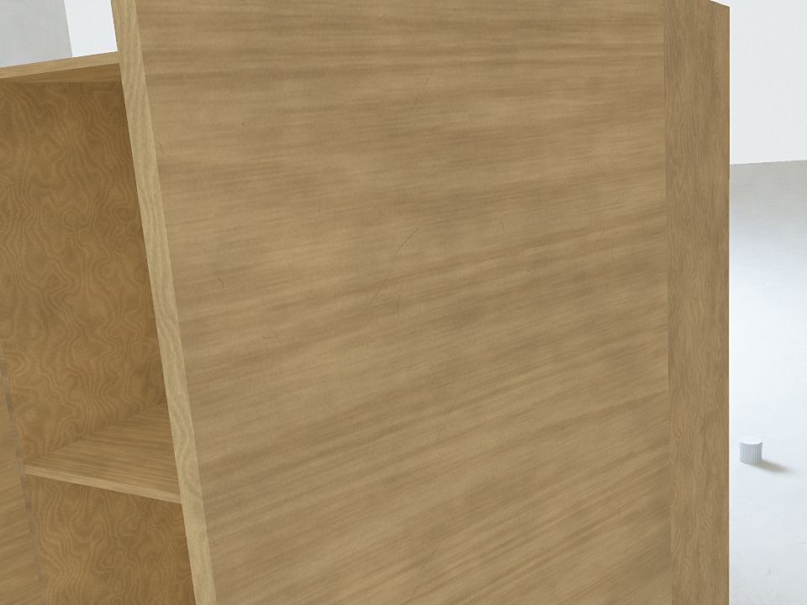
point-to-point distance the cap @ (x=750, y=450)–pixel (x=632, y=207)	0.904 m
depth to pixel (x=352, y=548)	0.269 m
depth of the cap @ (x=750, y=450)	1.137 m
pixel (x=178, y=558) distance from lens	0.740 m
nearer item, pixel (x=29, y=264) vs pixel (x=335, y=44)	pixel (x=335, y=44)
